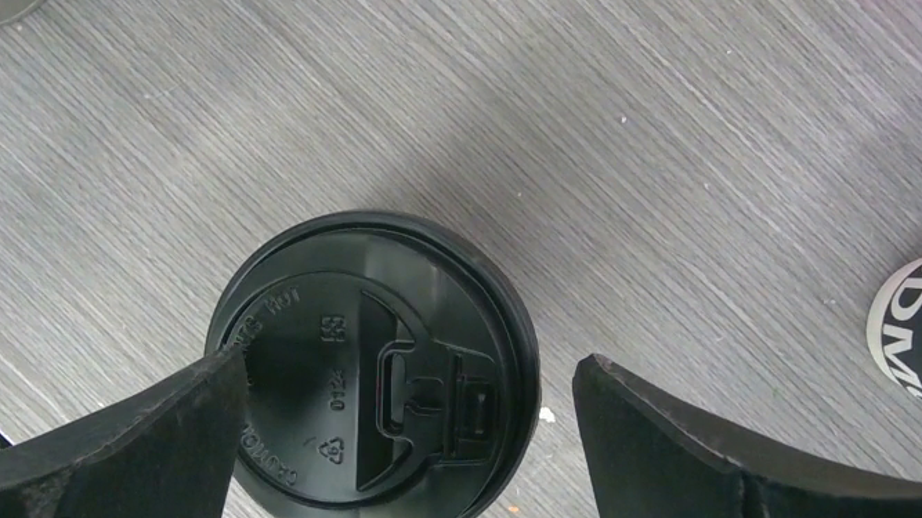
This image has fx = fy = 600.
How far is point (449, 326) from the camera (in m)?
0.143
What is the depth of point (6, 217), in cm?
27.2
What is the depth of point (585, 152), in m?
0.252
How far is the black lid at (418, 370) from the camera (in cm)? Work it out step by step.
Actual size ≈ 7.3 cm
Edges: (248, 408), (536, 344)
Apparent size = sqrt((536 - 248)^2 + (408 - 344)^2) = 295 px
Distance from the camera = focal length * actual size / apparent size = 600 * 7.3 / 295 = 14.8 cm
